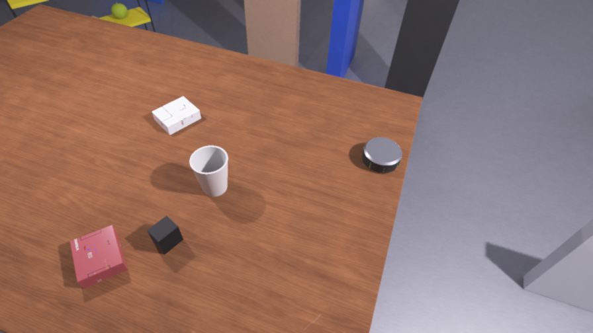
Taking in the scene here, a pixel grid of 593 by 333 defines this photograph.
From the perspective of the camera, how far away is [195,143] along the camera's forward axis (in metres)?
0.855

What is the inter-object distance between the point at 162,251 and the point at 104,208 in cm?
16.7

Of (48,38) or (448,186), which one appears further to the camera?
(448,186)

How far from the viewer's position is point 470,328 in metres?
1.504

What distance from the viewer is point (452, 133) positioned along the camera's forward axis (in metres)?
2.240

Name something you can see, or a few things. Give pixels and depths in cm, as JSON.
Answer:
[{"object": "cup", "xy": [210, 164], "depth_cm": 76.0}, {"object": "can", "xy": [382, 154], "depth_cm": 80.3}, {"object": "box", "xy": [176, 115], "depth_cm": 87.4}, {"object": "block", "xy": [165, 234], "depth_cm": 64.6}]

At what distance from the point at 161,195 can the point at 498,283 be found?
1534 millimetres

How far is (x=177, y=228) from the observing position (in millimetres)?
658

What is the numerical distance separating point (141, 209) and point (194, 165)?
0.459 feet

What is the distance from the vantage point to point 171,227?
0.656 metres

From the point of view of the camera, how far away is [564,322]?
5.019 ft

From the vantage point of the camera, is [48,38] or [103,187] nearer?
[103,187]

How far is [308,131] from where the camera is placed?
89.2cm

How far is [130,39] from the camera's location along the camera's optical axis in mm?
1128

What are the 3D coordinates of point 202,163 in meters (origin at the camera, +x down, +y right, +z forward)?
(-0.006, -0.191, 0.747)

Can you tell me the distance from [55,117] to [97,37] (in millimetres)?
361

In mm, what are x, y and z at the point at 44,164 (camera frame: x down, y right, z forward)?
(-4, -548, 800)

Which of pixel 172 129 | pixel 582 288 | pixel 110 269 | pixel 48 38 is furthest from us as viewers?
pixel 582 288
